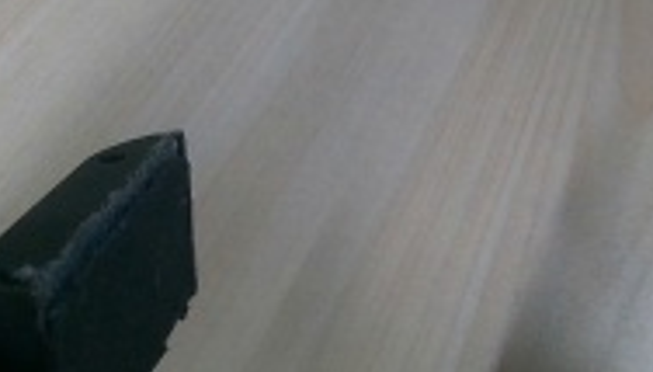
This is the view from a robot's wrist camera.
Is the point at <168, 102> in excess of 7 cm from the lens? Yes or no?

Yes.

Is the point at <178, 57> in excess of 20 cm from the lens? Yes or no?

No.

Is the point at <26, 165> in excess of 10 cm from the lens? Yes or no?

Yes.

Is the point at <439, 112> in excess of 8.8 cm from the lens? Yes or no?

Yes.

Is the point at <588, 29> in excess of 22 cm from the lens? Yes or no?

No.

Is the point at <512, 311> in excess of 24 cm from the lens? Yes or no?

No.

